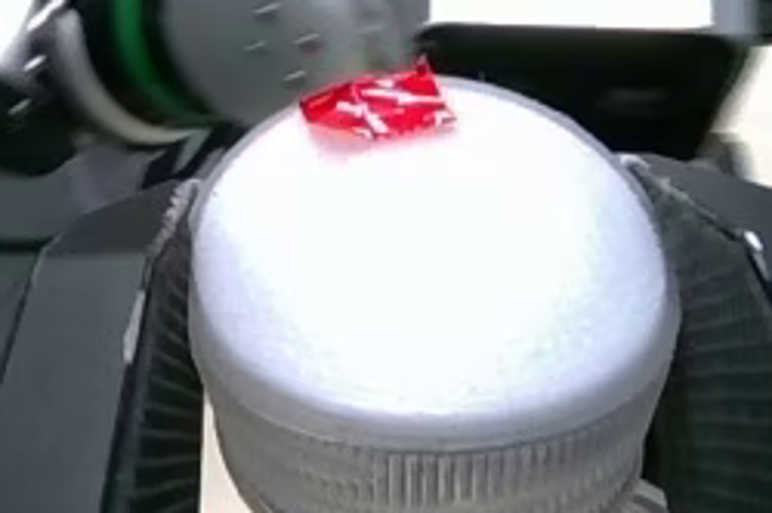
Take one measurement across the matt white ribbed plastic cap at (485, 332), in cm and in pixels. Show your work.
True size ≈ 3.2 cm
Endpoints: (193, 332), (674, 332)
Size in the image = 674 − 193 = 481 px
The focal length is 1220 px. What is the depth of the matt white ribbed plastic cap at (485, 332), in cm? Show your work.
Depth = focal length × true size ÷ size in the image = 1220 × 3.2 ÷ 481 = 8.1 cm
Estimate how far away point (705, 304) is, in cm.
8.0
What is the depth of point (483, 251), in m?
0.081
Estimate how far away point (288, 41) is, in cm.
29.1
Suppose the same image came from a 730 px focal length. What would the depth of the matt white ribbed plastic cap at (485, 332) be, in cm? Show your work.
Depth = focal length × true size ÷ size in the image = 730 × 3.2 ÷ 481 = 4.9 cm
